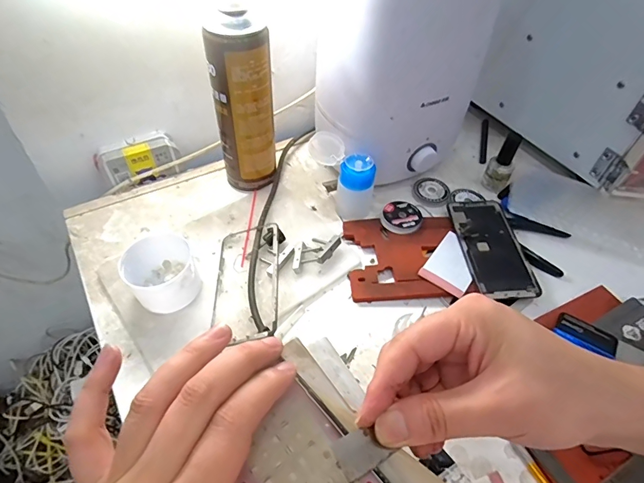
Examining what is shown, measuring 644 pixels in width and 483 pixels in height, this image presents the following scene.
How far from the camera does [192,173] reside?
53.8 centimetres

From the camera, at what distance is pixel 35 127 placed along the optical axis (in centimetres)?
44.2

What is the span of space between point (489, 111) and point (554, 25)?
0.14 m

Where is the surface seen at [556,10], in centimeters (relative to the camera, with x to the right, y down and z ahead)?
(27.4, -27.0, 48.0)

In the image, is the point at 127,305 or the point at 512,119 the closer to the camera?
the point at 127,305

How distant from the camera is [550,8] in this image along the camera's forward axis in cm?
48.3

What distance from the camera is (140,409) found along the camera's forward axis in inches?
7.27

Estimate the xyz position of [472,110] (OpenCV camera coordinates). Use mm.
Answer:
(238, -207, 648)

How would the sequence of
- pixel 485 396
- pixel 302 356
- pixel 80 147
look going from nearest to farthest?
pixel 485 396 < pixel 302 356 < pixel 80 147

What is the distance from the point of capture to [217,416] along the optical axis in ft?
0.59

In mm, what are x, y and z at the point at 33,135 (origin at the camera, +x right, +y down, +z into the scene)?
(-314, -115, 447)

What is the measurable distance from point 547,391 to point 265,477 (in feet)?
0.44

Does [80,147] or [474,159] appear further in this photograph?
[474,159]

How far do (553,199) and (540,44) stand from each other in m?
0.20

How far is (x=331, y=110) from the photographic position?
472 mm

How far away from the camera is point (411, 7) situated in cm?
36.0

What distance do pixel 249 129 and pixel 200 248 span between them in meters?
0.14

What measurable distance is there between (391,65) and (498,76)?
0.25 meters

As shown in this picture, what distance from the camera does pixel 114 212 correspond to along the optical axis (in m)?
0.49

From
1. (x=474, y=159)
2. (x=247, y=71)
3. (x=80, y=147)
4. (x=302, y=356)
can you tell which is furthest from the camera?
(x=474, y=159)

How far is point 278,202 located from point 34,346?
694mm

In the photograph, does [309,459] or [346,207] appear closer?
[309,459]

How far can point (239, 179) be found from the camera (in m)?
0.51
